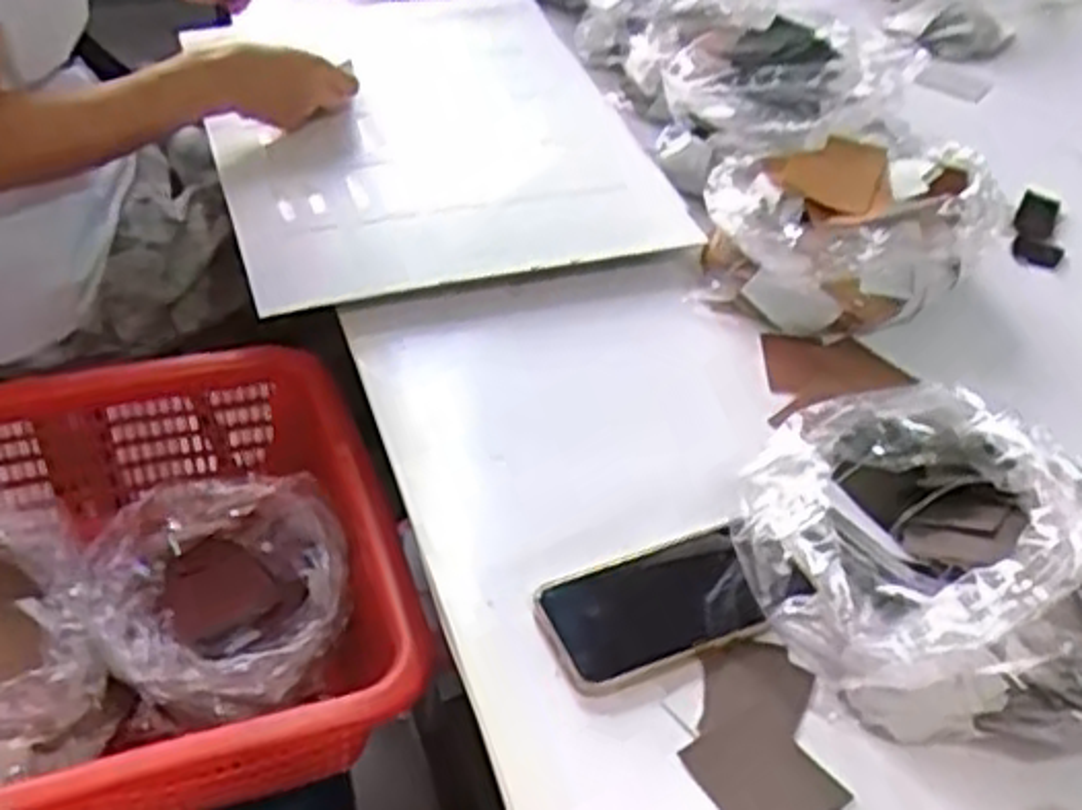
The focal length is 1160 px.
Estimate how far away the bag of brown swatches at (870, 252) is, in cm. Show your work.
Endpoints: (708, 218), (1005, 218)
Real span ≈ 22.6 cm
Span in the image = 1005 - 708 = 297 px
Distance from the camera = focal length * real span / span in the image = 1160 * 22.6 / 297 = 88.3 cm
